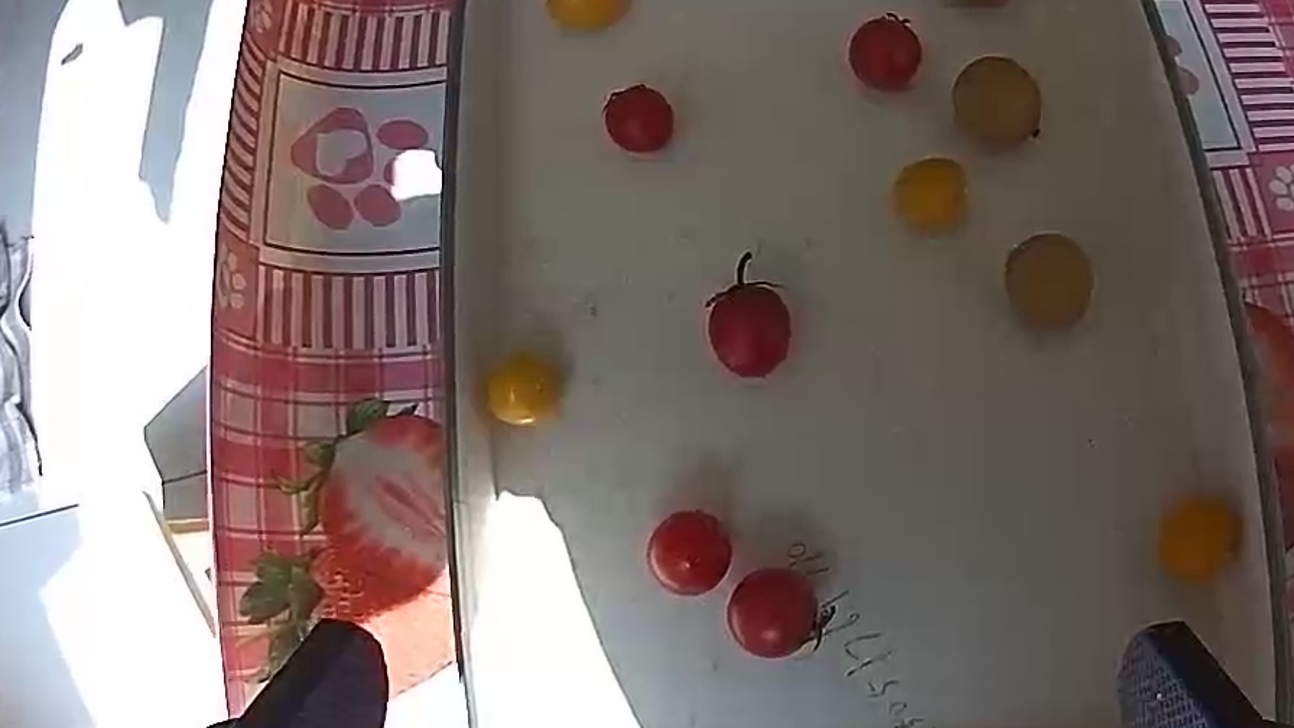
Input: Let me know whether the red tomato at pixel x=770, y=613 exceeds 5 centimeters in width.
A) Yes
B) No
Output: B
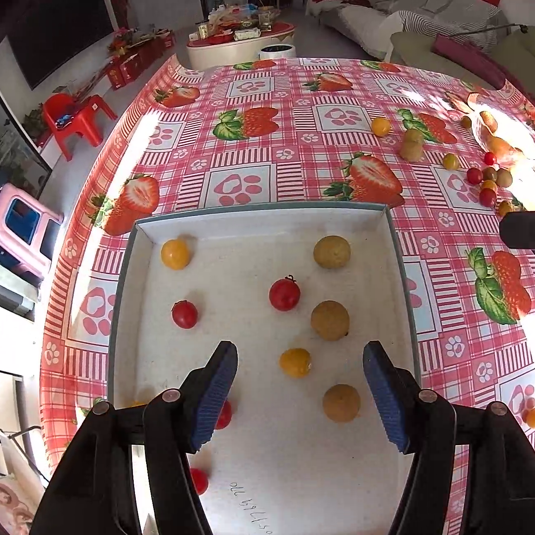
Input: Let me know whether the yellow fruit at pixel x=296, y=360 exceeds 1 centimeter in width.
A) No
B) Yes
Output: B
